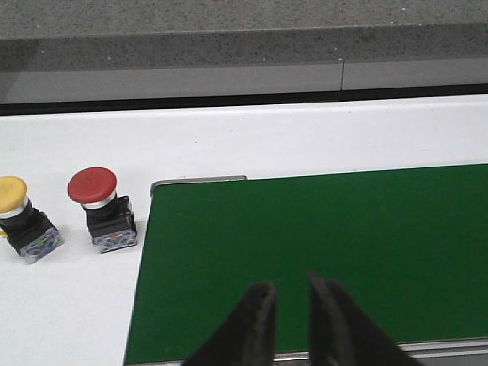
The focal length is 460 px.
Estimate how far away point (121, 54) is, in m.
0.494
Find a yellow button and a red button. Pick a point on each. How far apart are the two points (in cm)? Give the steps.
Yellow button: at (8, 188), depth: about 37.3 cm
Red button: at (92, 185), depth: about 37.4 cm
Gap across the image: about 6.6 cm
Depth gap = 37.4 - 37.3 = 0.1 cm
Total distance = sqrt(gap across the image^2 + depth gap^2) = sqrt(6.6^2 + 0.1^2) = 6.6 cm
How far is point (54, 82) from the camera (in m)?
0.526
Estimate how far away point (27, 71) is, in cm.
51.0
